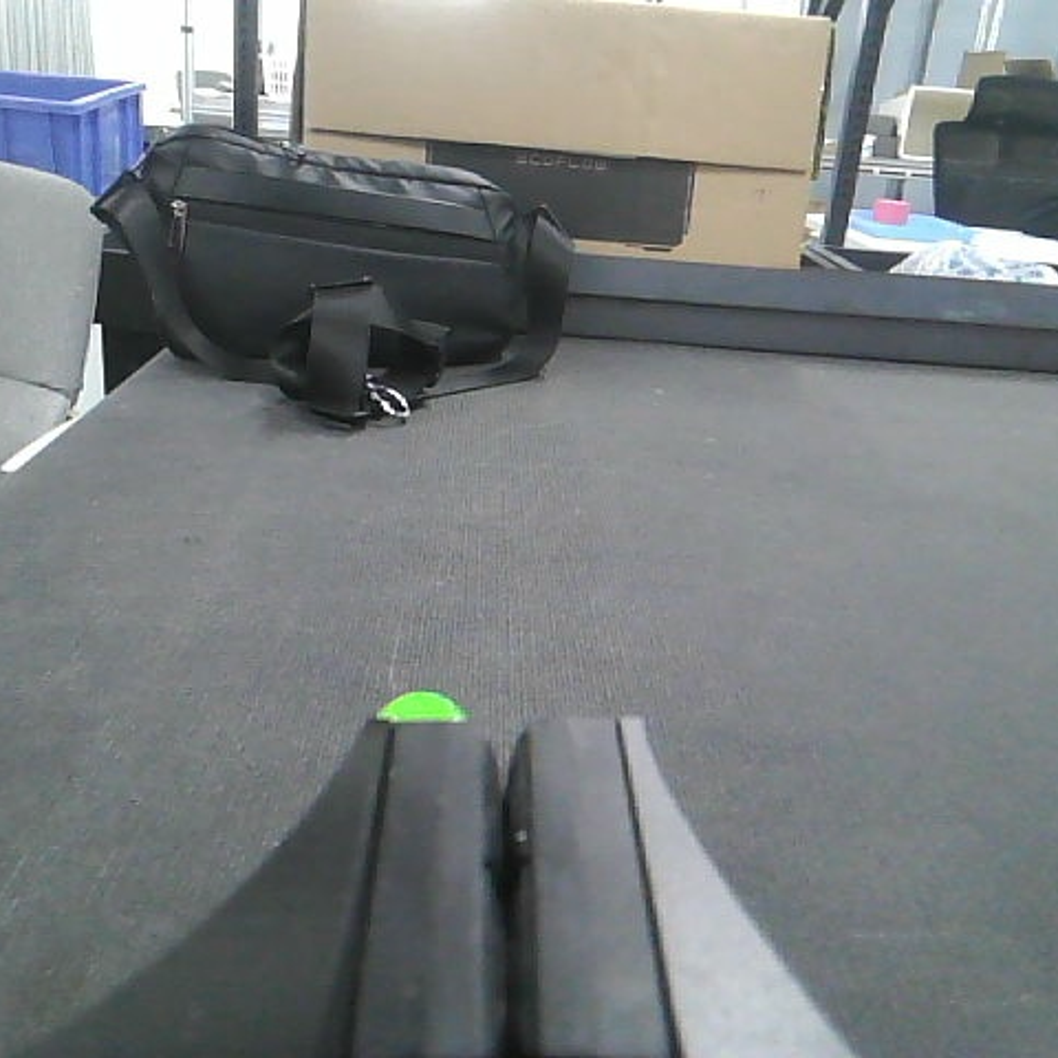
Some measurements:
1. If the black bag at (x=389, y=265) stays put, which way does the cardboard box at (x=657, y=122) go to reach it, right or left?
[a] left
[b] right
a
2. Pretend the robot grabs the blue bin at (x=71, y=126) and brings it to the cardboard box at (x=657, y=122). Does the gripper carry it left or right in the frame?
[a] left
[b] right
b
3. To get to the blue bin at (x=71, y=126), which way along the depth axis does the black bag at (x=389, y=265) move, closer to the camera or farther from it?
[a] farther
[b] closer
a
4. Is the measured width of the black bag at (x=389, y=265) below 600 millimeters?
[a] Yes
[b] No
a
